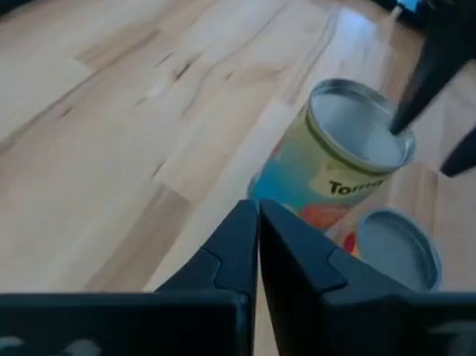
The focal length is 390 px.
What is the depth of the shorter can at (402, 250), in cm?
26.1
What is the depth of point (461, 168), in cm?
20.3
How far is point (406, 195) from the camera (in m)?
0.34
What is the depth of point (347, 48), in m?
0.47
